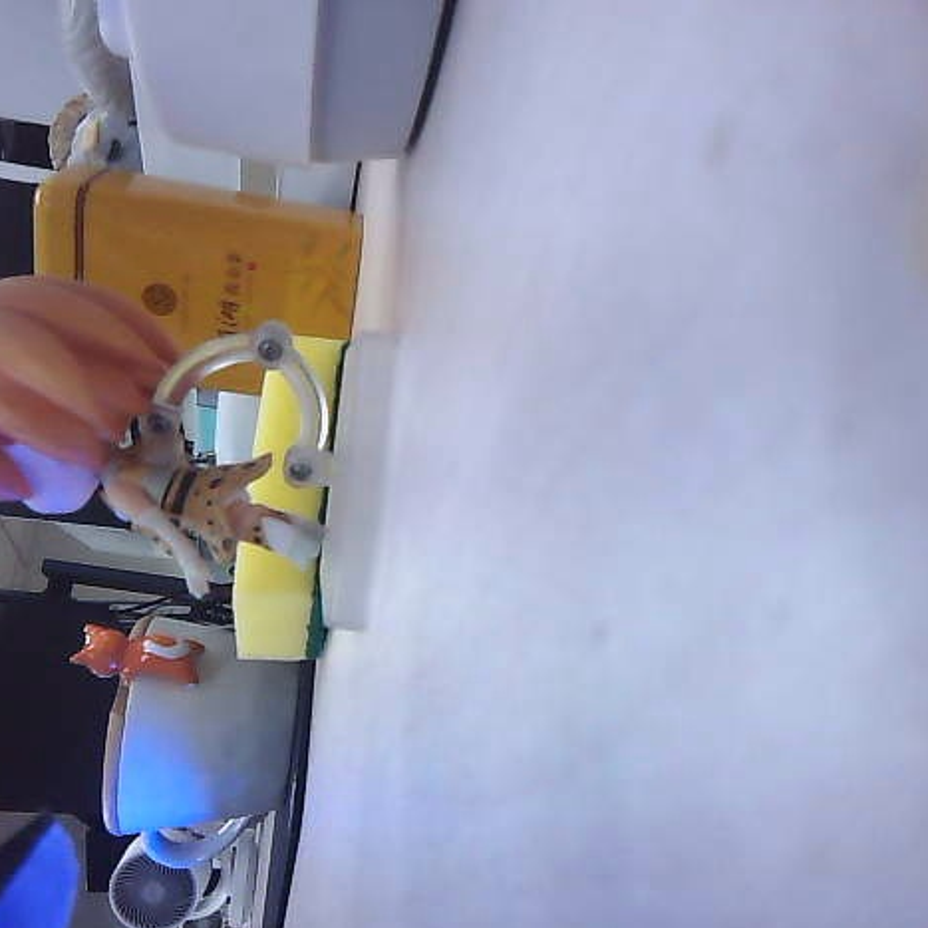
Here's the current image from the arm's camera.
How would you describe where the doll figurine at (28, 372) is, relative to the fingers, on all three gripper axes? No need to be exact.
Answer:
8 cm left, 1 cm up and 9 cm forward
